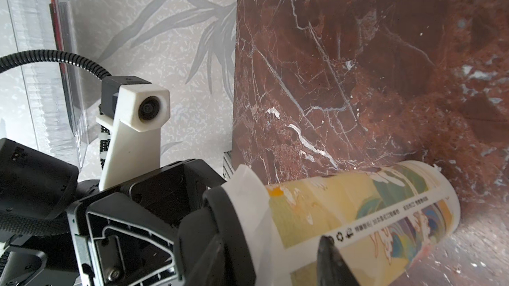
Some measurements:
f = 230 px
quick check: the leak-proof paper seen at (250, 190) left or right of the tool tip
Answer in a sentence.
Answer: With the gripper as reference, the leak-proof paper seen at (250, 190) sits to the left.
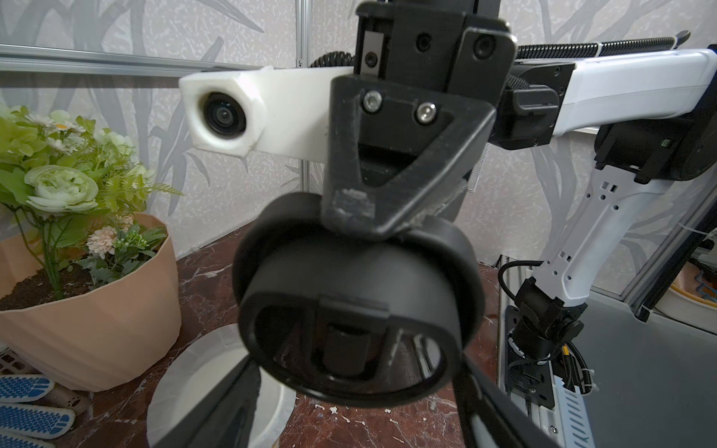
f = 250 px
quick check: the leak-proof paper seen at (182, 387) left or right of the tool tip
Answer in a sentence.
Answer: With the gripper as reference, the leak-proof paper seen at (182, 387) sits to the left.
